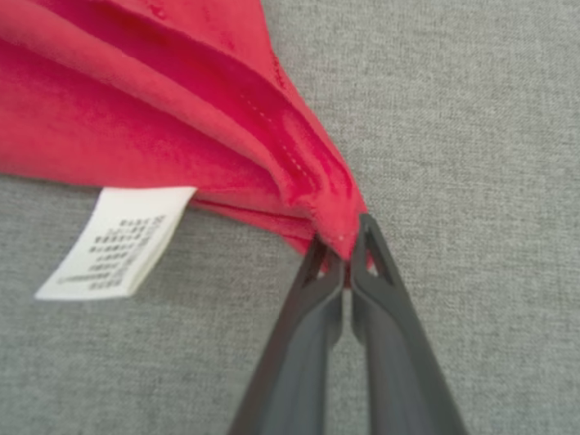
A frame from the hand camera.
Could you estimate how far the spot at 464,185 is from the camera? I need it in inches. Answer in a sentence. Measured from the camera, the spot at 464,185 is 4.9 inches away.
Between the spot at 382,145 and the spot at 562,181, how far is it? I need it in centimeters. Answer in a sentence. The direct distance between the spot at 562,181 and the spot at 382,145 works out to 6.2 centimeters.
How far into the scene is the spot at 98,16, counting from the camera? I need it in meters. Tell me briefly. The depth of the spot at 98,16 is 0.131 meters.
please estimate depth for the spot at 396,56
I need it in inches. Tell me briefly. The spot at 396,56 sits 5.4 inches from the camera.
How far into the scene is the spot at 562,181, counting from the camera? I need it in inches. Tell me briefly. The spot at 562,181 sits 4.9 inches from the camera.
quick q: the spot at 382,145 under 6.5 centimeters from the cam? No
